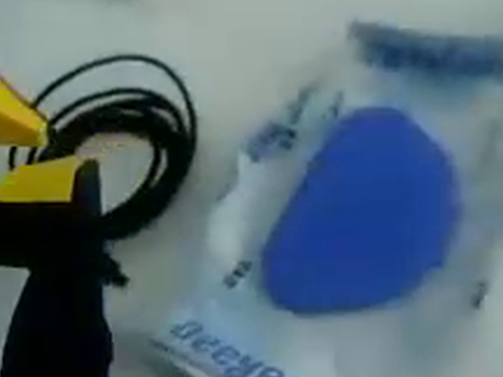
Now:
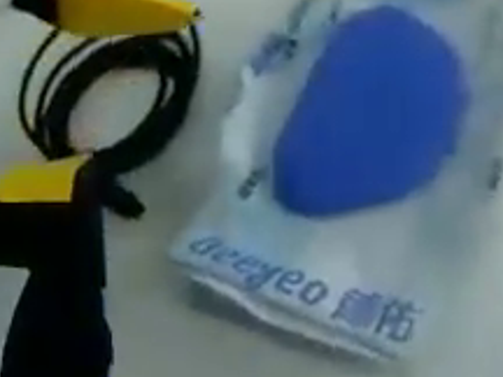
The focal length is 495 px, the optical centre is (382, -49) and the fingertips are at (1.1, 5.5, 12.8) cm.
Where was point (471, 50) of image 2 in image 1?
[469, 161]
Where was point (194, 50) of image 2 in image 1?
[190, 125]
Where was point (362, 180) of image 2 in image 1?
[347, 283]
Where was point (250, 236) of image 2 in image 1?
[232, 327]
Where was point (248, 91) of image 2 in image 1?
[242, 179]
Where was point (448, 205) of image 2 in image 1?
[430, 318]
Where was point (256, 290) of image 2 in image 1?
out of view
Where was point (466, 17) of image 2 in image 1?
[468, 127]
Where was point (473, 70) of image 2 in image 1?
[469, 184]
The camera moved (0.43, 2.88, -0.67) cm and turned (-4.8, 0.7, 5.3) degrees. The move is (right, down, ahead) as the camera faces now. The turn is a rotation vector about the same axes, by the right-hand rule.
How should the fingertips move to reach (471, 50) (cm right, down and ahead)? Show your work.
In image 1: (469, 161)
Lens distortion: too large to triangulate
Depth by eye: about 21.9 cm
Right of the camera = (x - centre x) * depth / focal length = (471 - 382) * 21.9 / 495 = 3.9 cm
Down from the camera = (y - centre y) * depth / focal length = (50 - (-49)) * 21.9 / 495 = 4.4 cm
From the fingertips = (right, down, depth) - fingertips = (3.9, 4.4, 21.9) - (1.1, 5.5, 12.8) = (2.8, -1.1, 9.1) cm
Is that point where the fingertips would close? no
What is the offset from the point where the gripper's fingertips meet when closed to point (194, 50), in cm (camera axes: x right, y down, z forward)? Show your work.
In image 1: (190, 125)
Lens distortion: too large to triangulate
Depth by eye: about 24.4 cm
Right of the camera: about -9.9 cm
Down from the camera: about 5.2 cm
From the fingertips = (right, down, depth) - fingertips = (-9.9, 5.2, 24.4) - (1.1, 5.5, 12.8) = (-11.0, -0.3, 11.6) cm
Is that point where the fingertips would close? no
